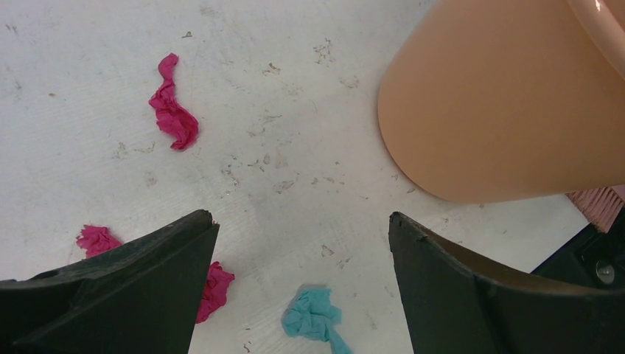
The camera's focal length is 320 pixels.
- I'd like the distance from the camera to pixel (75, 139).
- 29.0 centimetres
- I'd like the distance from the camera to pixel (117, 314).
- 7.6 centimetres
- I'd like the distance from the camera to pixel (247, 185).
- 32.0 centimetres
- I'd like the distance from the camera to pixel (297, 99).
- 35.5 centimetres
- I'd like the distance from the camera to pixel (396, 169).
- 36.6 centimetres
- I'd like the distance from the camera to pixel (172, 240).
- 10.4 centimetres
